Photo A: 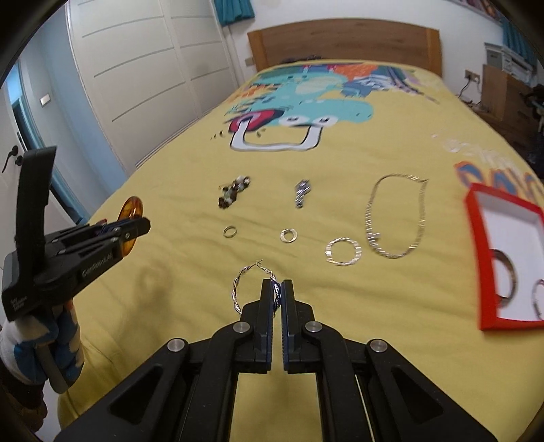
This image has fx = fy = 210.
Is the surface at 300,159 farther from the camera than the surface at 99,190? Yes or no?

no

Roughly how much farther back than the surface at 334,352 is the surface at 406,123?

0.362 m

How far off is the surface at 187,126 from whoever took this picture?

1.224 m

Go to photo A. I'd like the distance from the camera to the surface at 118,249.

0.128 m

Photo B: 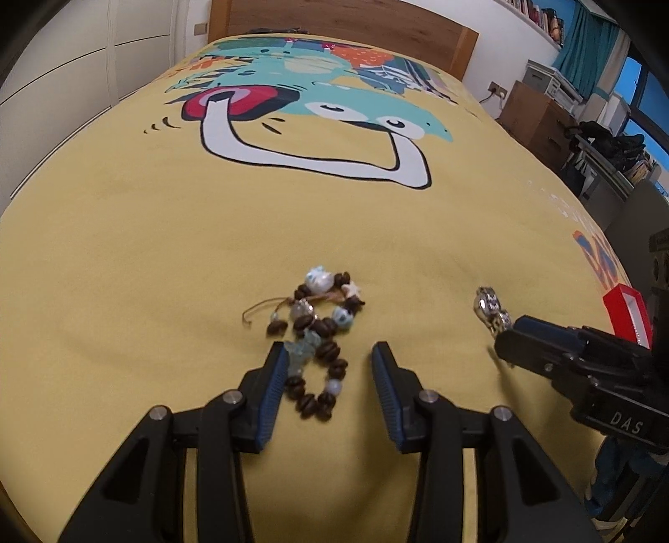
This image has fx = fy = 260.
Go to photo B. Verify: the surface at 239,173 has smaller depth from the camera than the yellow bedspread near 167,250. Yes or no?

no

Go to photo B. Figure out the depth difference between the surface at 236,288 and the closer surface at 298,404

0.028 m

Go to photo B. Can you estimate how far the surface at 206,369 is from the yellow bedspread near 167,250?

0.082 m

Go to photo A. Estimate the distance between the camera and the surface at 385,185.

0.283 m

